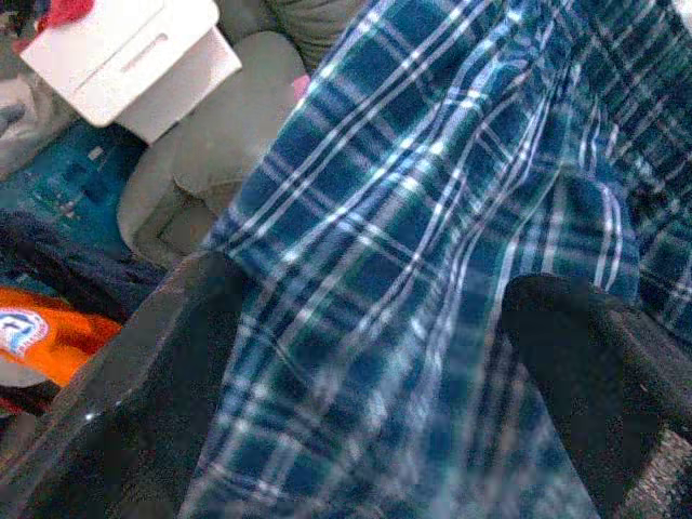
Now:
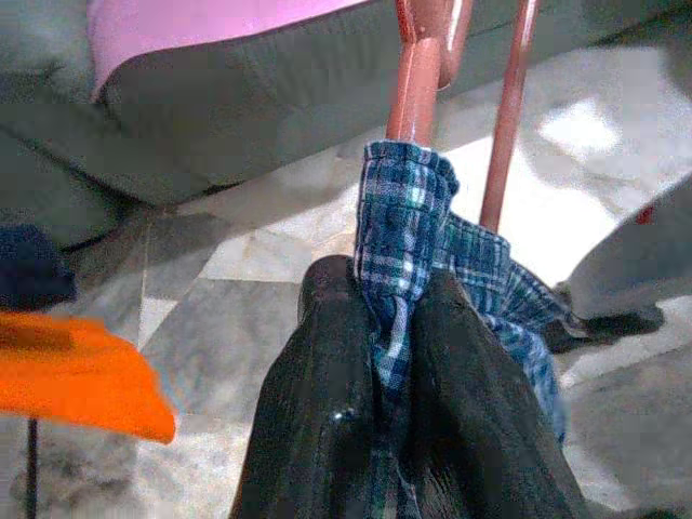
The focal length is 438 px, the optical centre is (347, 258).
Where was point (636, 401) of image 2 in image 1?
out of view
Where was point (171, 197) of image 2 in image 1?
hidden
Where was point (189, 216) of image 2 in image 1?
hidden
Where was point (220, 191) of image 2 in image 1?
hidden
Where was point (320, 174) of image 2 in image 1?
hidden
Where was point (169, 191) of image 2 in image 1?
hidden
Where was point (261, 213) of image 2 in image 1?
hidden
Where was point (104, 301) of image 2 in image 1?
hidden
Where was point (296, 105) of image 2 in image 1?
hidden
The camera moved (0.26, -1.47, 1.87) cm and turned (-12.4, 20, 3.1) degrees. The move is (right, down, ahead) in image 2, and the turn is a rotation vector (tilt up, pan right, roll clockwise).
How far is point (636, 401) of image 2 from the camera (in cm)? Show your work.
Same point in image 1: out of view, so can't triangulate
Depth ≈ 68.4 cm
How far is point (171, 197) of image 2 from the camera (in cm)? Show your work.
Same point in image 1: hidden, so can't triangulate
Depth ≈ 101.6 cm
